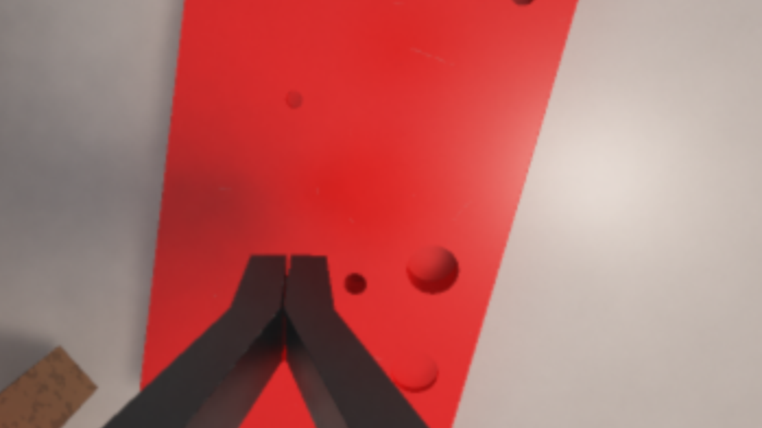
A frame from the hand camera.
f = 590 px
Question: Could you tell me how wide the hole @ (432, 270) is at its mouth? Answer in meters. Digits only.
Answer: 0.018

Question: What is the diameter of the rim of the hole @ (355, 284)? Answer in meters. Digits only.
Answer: 0.008

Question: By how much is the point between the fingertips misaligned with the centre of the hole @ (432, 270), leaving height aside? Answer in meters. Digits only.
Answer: 0.042

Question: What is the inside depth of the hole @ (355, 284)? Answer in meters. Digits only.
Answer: 0.013

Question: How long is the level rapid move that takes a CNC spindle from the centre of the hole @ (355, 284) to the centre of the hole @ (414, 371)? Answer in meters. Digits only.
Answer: 0.040

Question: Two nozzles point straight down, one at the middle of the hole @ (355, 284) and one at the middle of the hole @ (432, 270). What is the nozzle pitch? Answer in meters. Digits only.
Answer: 0.027

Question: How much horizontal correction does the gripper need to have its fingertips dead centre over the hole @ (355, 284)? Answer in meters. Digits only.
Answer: 0.025

